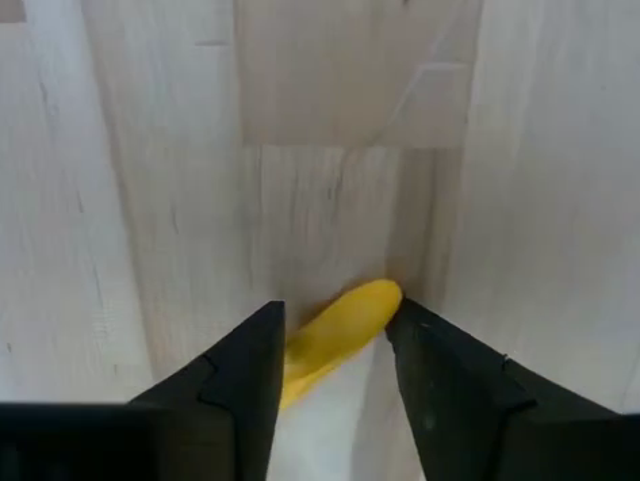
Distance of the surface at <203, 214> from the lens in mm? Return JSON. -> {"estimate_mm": 95}
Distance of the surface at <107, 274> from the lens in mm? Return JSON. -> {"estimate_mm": 100}
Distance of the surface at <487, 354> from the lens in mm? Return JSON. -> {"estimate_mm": 75}
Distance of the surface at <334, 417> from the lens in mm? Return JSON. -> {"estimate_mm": 109}
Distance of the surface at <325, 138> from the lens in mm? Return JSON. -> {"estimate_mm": 88}
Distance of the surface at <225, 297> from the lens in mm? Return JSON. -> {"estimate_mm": 101}
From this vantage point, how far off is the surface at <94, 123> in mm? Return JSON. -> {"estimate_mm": 89}
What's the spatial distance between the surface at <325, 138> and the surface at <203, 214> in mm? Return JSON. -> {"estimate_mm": 31}
